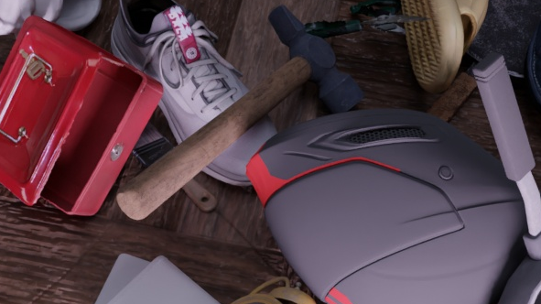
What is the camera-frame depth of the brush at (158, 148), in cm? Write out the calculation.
Edge pixels: (139, 136), (215, 209)
Physical size parallel to the image plane ≈ 10.6 cm
Size in the image = √((215 − 139)² + (209 − 136)²) = 105 px
Focal length ≈ 840 px
Depth = focal length × physical size / size in the image = 840 × 10.6 / 105 = 84.8 cm
